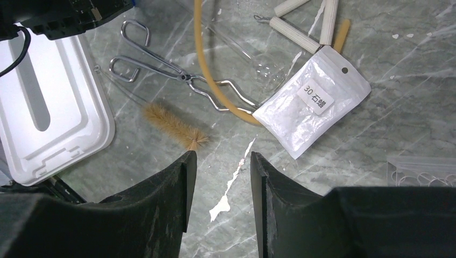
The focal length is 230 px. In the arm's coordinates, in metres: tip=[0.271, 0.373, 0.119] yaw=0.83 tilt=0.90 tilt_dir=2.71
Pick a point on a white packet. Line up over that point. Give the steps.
White packet: at (328, 78)
Going straight down, the gripper lands at: (263, 142)
Offset right in the picture ≈ 0.063 m
Offset up in the picture ≈ 0.062 m
Picture right, in the arm's axes = (cos(yaw), sin(yaw)) = (cos(0.83), sin(0.83)) = (0.675, 0.738)
Picture up, in the arm's axes = (-sin(yaw), cos(yaw)) = (-0.738, 0.675)
Move = offset right × picture right + offset up × picture up = 0.063 × (0.675, 0.738) + 0.062 × (-0.738, 0.675) = (-0.003, 0.088) m
New position = tip + move = (0.271, 0.373) + (-0.003, 0.088) = (0.268, 0.461) m
Length of the move = √((-0.003)² + 0.088²) = 0.088 m
Lined up to begin with (within 0.02 m)? 0.088 ≥ 0.02, so no
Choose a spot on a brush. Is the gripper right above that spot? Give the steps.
Brush: at (189, 135)
Going straight down, the gripper lands at: (263, 142)
Offset right in the picture ≈ -0.082 m
Offset up in the picture ≈ 0.006 m
Picture right, in the arm's axes = (cos(yaw), sin(yaw)) = (cos(0.83), sin(0.83)) = (0.675, 0.738)
Picture up, in the arm's axes = (-sin(yaw), cos(yaw)) = (-0.738, 0.675)
Move = offset right × picture right + offset up × picture up = -0.082 × (0.675, 0.738) + 0.006 × (-0.738, 0.675) = (-0.060, -0.056) m
New position = tip + move = (0.271, 0.373) + (-0.060, -0.056) = (0.211, 0.317) m
Length of the move = √((-0.060)² + (-0.056)²) = 0.082 m
Lined up (within 0.02 m)? 0.082 ≥ 0.02, so no
